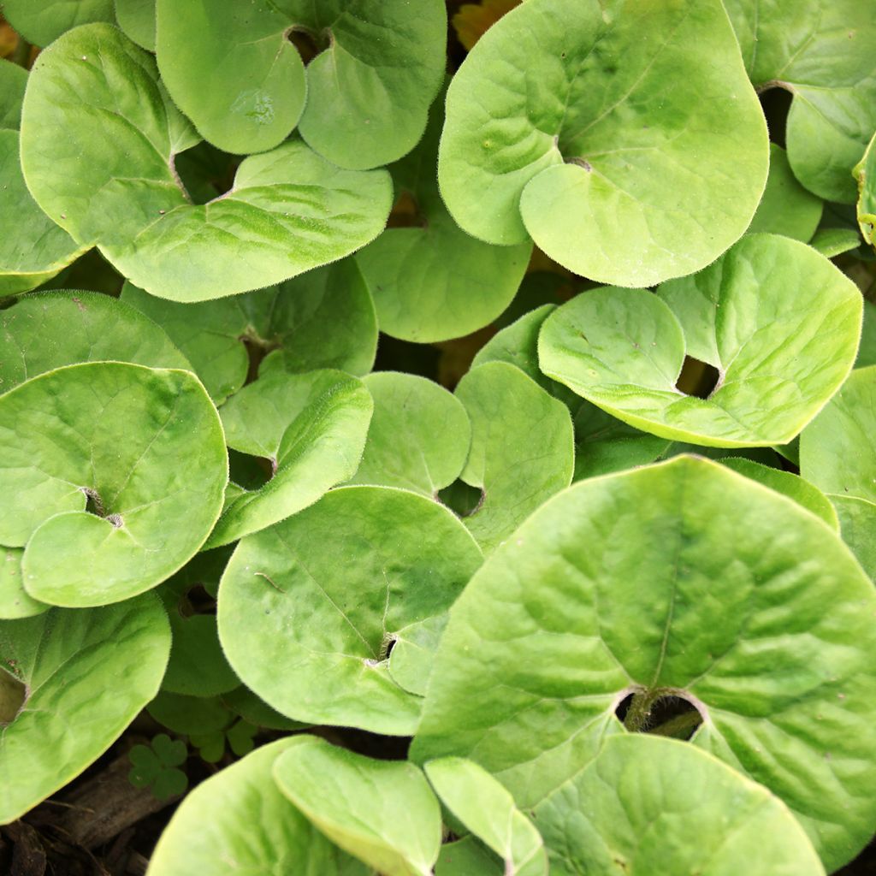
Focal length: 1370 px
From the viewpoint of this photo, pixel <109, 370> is 38.2 centimeters away.
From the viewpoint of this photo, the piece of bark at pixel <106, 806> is 44.2 centimeters away.
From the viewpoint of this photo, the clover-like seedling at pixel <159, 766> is 44.3 centimeters away.
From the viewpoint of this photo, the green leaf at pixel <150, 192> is 42.1 centimeters away.
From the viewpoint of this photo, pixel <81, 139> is 41.1 centimeters away.
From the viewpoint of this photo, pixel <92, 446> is 38.6 centimeters away.
